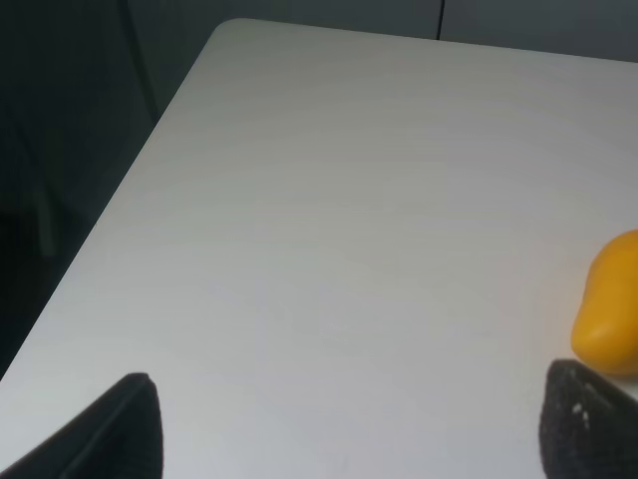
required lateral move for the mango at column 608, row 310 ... Right
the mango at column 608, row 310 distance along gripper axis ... 7.6 in
